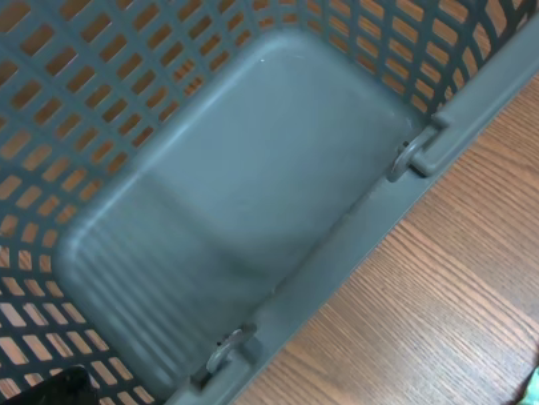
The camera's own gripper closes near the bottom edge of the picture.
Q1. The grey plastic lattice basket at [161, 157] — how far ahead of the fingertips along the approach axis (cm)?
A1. 37.0 cm more.

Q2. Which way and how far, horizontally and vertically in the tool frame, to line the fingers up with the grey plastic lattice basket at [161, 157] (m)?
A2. Move the gripper 0.154 m left and 0.048 m down.

